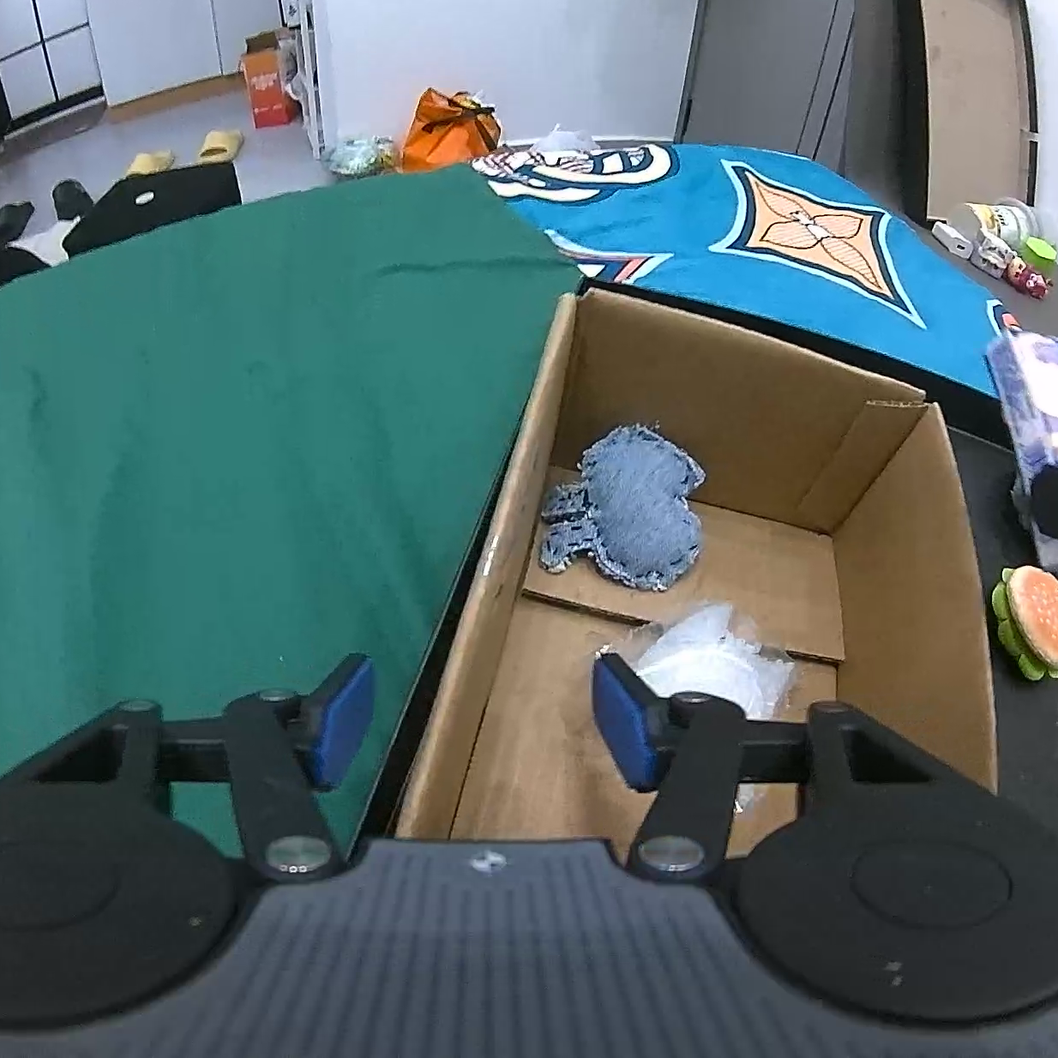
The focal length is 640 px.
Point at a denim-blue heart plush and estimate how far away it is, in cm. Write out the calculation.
Position in the image: (635, 523)
Endpoints: (611, 578), (642, 425)
Apparent size = √((642 - 611)² + (578 - 425)²) = 156 px
True size ≈ 6.2 cm
Distance = focal length · true size / apparent size = 640 · 6.2 / 156 = 25.4 cm
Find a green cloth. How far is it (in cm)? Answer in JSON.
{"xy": [151, 459], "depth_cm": 30.3}
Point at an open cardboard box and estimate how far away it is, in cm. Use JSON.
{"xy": [897, 544], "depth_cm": 20.1}
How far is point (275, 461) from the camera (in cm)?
30.2
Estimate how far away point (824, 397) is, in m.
0.210
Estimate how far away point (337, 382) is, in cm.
33.3
